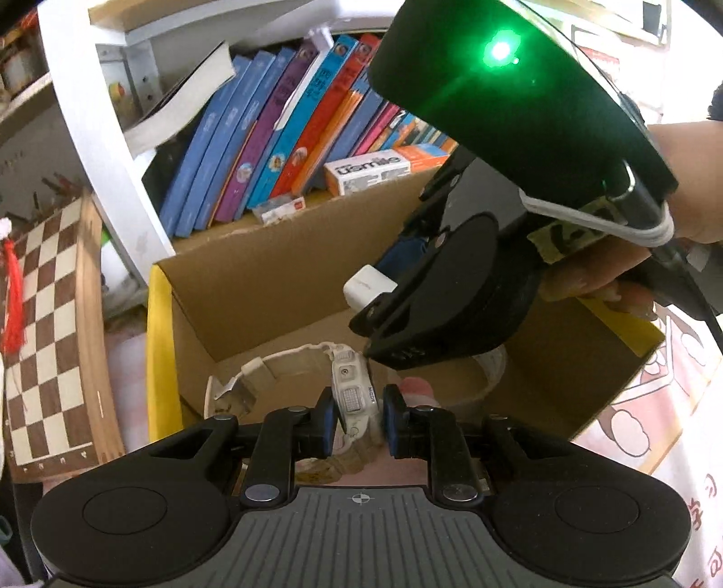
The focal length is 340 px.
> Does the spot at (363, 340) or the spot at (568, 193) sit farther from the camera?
spot at (363, 340)
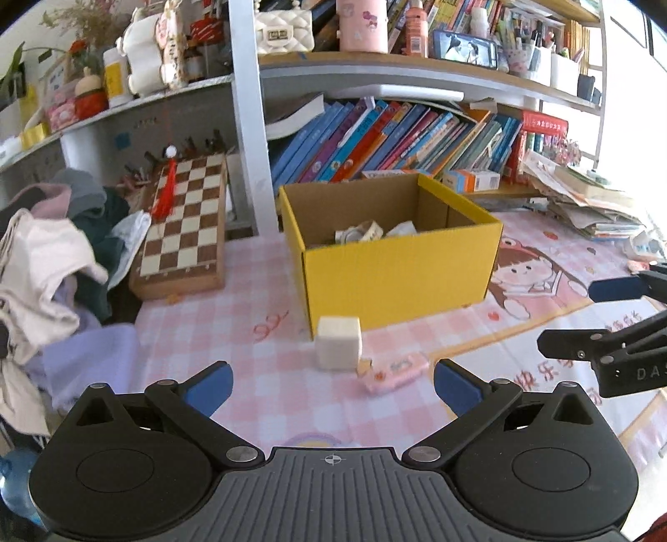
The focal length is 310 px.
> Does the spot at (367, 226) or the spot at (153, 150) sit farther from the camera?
spot at (153, 150)
